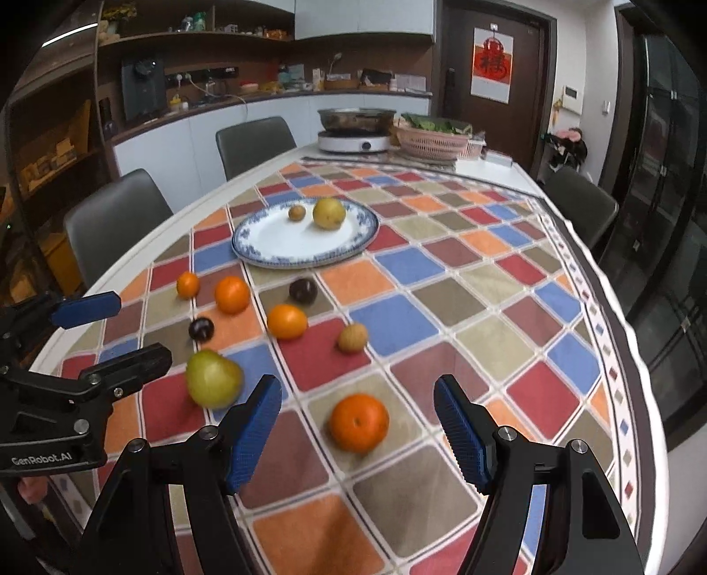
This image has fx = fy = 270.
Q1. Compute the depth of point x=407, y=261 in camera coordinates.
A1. The camera is 34.2 cm from point x=407, y=261.

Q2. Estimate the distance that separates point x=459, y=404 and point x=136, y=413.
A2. approx 26.8 cm

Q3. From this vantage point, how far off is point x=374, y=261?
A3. Approximately 34.1 cm.

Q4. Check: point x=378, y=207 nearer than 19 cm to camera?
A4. no

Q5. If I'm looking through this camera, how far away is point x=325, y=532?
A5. Its depth is about 13.1 cm.

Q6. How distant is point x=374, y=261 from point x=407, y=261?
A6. Looks like 4.2 cm.

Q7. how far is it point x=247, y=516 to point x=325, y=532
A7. Approximately 5.5 cm.

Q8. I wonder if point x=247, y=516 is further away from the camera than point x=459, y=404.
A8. yes

